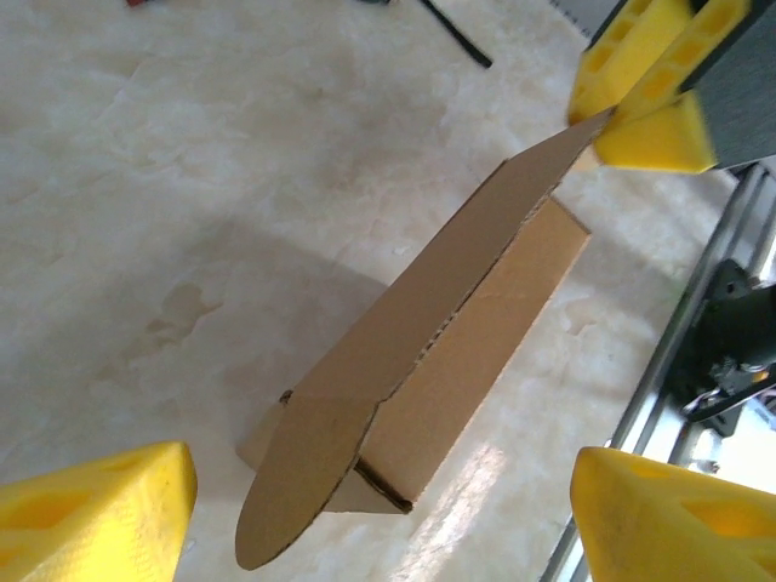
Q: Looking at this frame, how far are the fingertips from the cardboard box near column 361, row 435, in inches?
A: ~0.3 in.
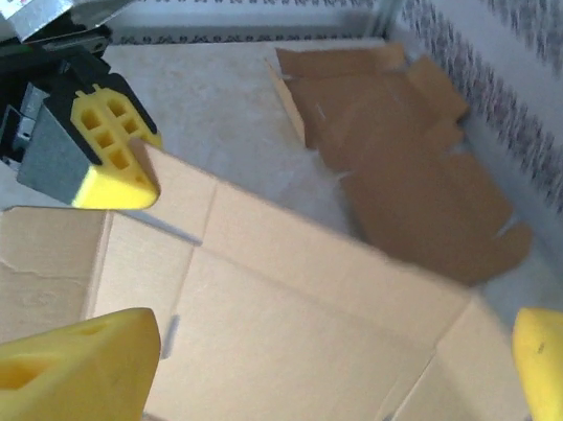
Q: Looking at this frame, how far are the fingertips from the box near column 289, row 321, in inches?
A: ~6.4 in.
